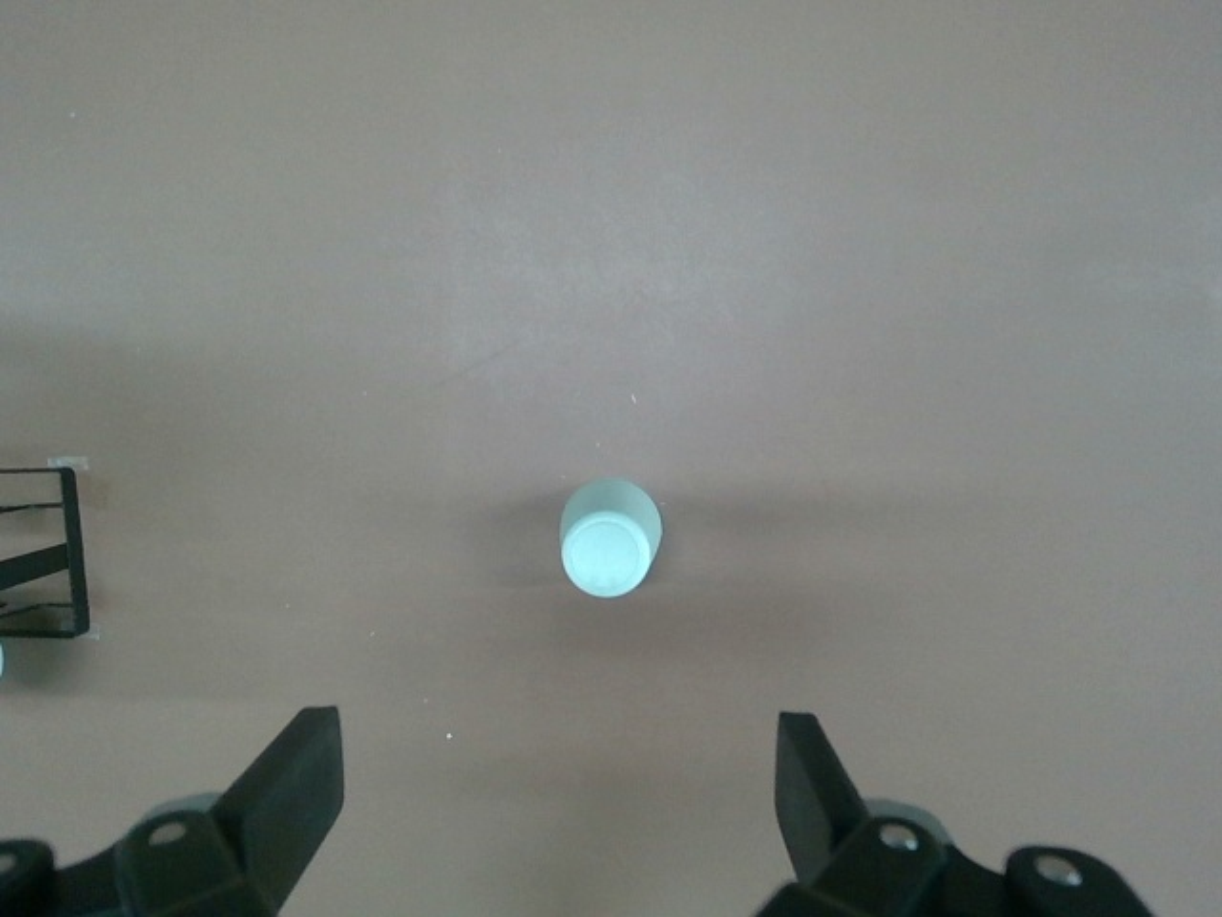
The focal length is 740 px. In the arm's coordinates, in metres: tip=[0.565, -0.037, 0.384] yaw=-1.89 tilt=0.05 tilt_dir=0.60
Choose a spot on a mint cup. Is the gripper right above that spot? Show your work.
Mint cup: pixel (611, 537)
Where the gripper would land: (612, 514)
Error right in the image ~ -0.001 m
Error up in the image ~ -0.014 m
Image right, in the arm's axes = (cos(yaw), sin(yaw)) = (cos(-1.89), sin(-1.89)) = (-0.314, -0.949)
Image up, in the arm's axes = (-sin(yaw), cos(yaw)) = (0.949, -0.314)
Move = error right * image right + error up * image up = -0.001 * (-0.314, -0.949) + (-0.014) * (0.949, -0.314) = (-0.013, 0.005) m
New position = tip + move = (0.565, -0.037) + (-0.013, 0.005) = (0.552, -0.032) m
Length of the move = sqrt((-0.013)**2 + 0.005**2) = 0.014 m
Lined up (within 0.02 m)? 0.014 < 0.02, so yes
